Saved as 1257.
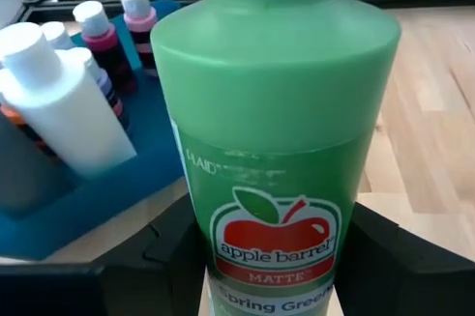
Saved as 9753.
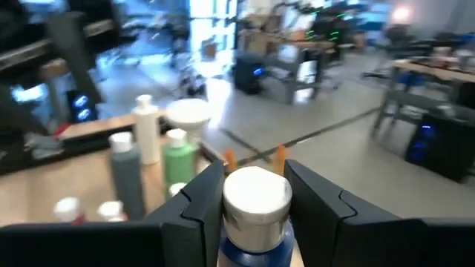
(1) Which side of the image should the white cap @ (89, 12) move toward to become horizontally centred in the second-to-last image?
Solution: right
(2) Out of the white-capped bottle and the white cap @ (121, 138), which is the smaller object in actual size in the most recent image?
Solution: white cap
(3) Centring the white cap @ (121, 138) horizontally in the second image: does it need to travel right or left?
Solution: right
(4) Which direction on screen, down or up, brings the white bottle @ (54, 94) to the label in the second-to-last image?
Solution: down
